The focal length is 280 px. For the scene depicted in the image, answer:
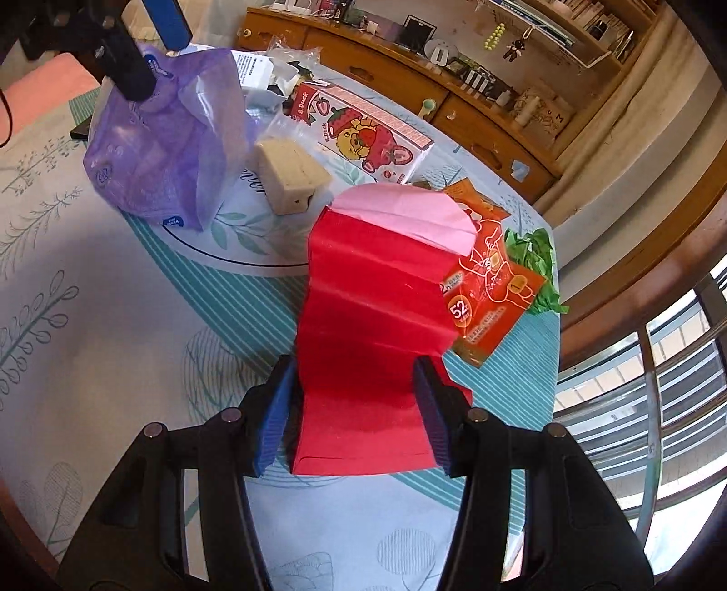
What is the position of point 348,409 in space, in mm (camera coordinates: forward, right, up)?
(118, -4, -57)

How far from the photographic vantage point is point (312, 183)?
185mm

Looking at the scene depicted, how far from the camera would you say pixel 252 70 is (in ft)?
0.63

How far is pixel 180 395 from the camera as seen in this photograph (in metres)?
0.11

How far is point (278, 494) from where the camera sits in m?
0.10

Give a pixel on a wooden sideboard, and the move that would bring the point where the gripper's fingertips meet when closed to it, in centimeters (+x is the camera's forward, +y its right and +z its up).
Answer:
(455, 91), offset (40.3, 24.1, 50.9)

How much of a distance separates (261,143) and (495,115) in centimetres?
59.9

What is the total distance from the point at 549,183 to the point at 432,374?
680 millimetres

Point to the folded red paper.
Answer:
(373,318)

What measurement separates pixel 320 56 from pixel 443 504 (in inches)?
38.79

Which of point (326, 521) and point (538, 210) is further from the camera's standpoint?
point (538, 210)

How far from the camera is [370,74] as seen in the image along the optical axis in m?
0.61

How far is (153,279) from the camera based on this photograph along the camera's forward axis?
0.13 meters

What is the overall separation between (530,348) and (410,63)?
0.70m

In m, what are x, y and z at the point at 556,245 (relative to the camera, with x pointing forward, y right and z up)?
(0.493, 0.440, 0.087)

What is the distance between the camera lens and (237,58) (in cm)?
17.5

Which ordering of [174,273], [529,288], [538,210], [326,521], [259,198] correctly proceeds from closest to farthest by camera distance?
[326,521], [174,273], [529,288], [259,198], [538,210]

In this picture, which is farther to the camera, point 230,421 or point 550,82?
point 550,82

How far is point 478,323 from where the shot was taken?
0.17 metres
